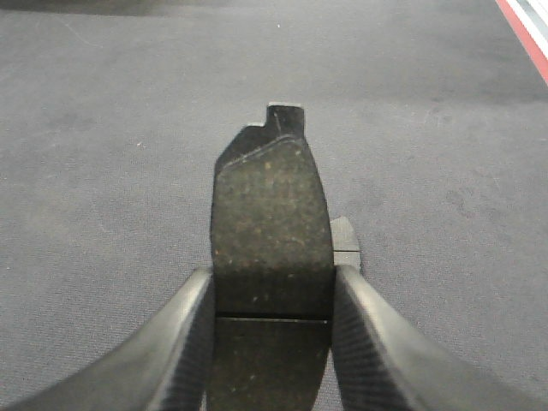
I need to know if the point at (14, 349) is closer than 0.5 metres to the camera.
yes

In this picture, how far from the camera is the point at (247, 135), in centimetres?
Around 12.9 centimetres.

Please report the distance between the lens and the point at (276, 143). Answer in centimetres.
12.7 centimetres, roughly.

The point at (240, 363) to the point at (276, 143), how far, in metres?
0.066 metres

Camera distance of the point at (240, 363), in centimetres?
It's about 12.5 centimetres away.

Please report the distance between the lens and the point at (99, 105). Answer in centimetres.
The point at (99, 105) sits about 66.6 centimetres away.

